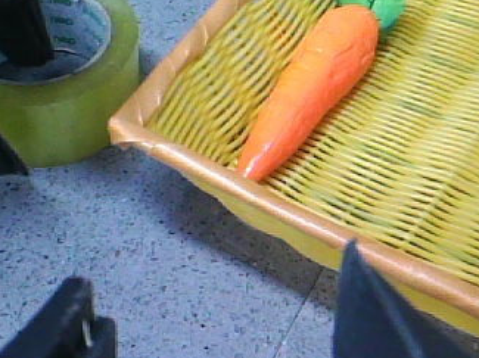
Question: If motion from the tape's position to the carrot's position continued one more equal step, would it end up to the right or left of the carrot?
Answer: right

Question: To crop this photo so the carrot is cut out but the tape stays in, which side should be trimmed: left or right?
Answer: right

